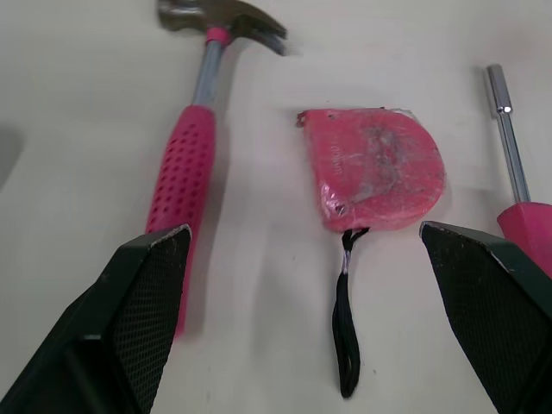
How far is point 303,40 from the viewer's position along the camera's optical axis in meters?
0.188

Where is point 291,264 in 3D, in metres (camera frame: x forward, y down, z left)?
(0.141, 0.023, -0.005)

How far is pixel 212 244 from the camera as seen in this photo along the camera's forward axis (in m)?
0.141

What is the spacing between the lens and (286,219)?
0.486 ft

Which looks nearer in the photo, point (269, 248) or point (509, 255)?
point (509, 255)

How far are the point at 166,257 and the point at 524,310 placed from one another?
7.5 cm

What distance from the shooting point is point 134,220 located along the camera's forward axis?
0.143 meters

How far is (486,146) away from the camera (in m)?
0.168

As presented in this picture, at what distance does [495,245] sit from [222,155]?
0.116 meters

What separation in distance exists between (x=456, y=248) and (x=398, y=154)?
2.99 inches

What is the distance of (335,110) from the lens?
15.9 cm

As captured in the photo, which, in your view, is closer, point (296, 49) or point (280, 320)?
point (280, 320)

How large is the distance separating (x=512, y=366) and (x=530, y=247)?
0.292 ft

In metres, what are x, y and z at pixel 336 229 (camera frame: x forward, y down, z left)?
(0.143, 0.009, -0.025)

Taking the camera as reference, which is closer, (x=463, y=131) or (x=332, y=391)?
(x=332, y=391)

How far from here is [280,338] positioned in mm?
129

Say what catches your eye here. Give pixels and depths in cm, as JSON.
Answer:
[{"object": "screwdriver", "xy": [510, 143], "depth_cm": 16.5}, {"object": "pink tape measure", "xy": [380, 169], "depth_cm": 14.6}]

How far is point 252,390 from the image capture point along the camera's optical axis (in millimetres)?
121
